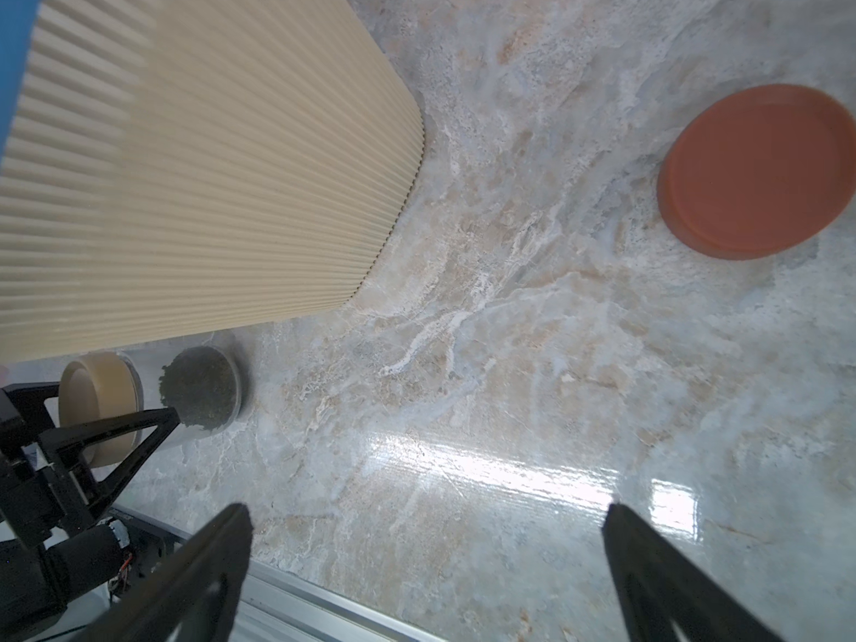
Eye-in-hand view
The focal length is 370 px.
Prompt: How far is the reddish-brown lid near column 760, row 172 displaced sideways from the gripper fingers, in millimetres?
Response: Right by 171 millimetres

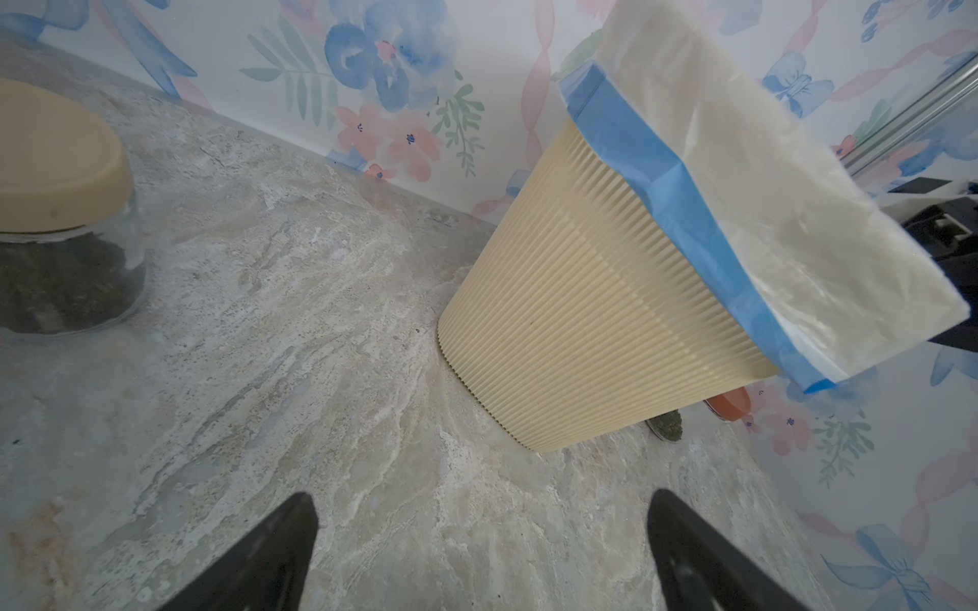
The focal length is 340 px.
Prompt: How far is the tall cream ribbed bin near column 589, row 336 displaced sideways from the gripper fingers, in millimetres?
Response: Right by 79 millimetres

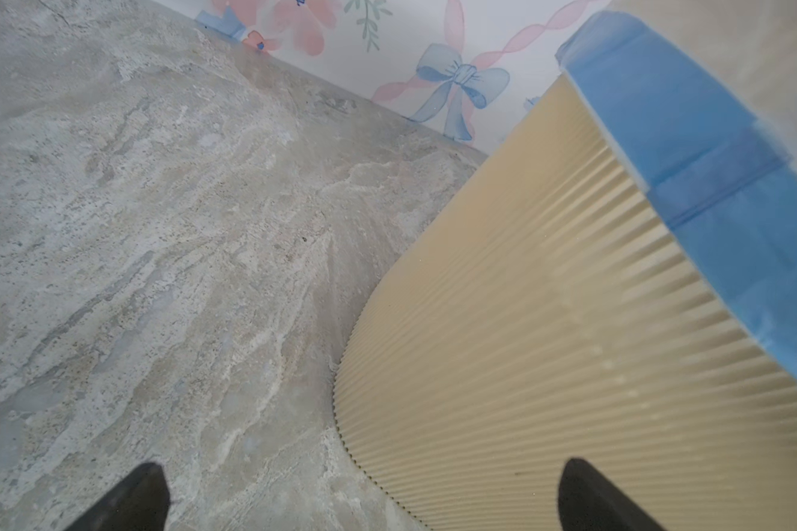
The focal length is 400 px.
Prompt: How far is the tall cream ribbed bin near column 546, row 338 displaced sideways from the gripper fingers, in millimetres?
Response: Right by 69 millimetres

